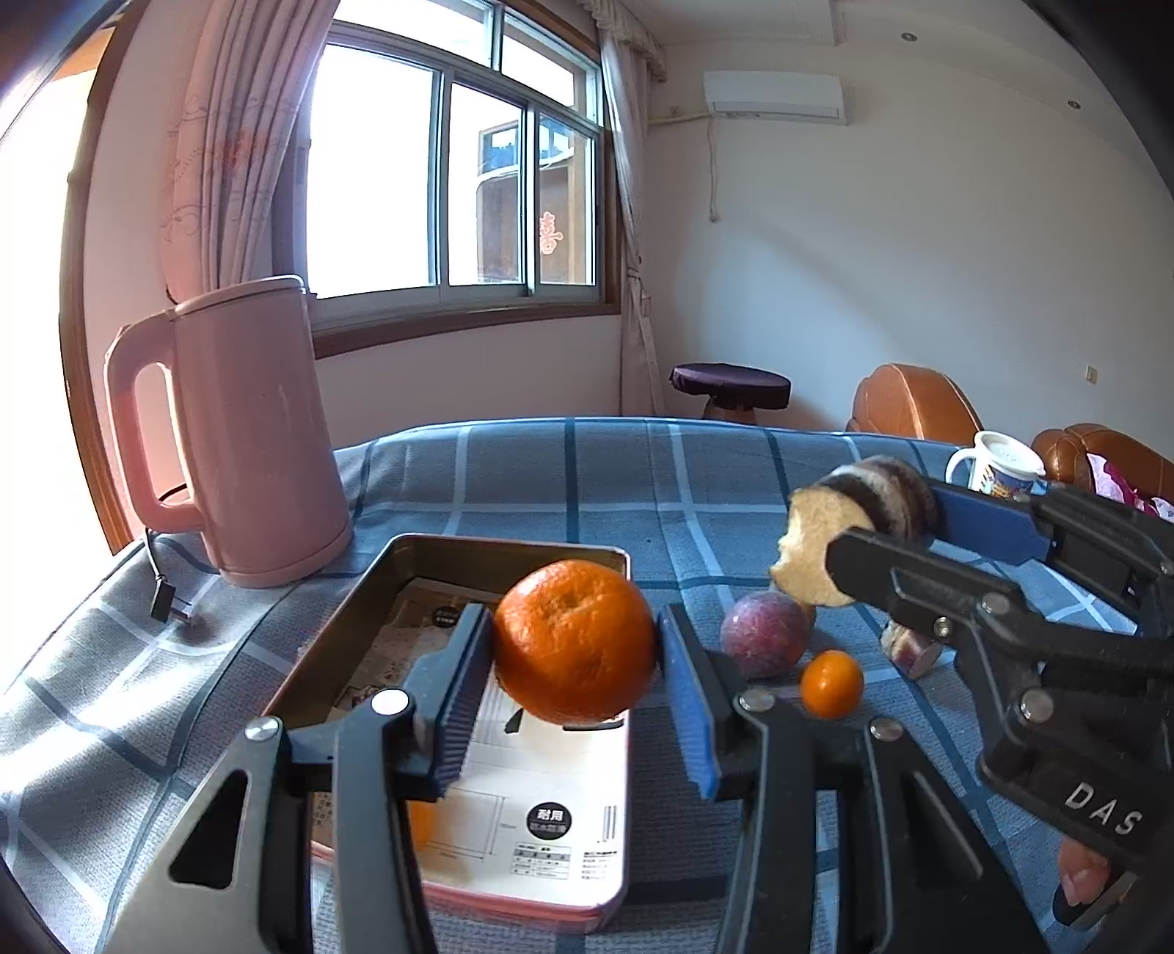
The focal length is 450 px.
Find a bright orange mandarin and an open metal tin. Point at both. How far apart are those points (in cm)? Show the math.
Bright orange mandarin: pixel (573, 641), depth ~ 10.5 cm
Open metal tin: pixel (353, 608), depth ~ 21.5 cm
Difference across the image ~ 12.0 cm
Depth difference = 21.5 - 10.5 = 11.0 cm
Distance = sqrt(difference across the image**2 + depth difference**2) = sqrt(12.0**2 + 11.0**2) = 16.3 cm
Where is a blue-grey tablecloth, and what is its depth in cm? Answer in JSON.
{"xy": [624, 485], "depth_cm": 40.8}
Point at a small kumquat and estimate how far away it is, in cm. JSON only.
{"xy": [831, 684], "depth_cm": 18.2}
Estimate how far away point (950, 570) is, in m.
0.071
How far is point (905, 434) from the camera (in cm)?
112.3
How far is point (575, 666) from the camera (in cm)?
10.2
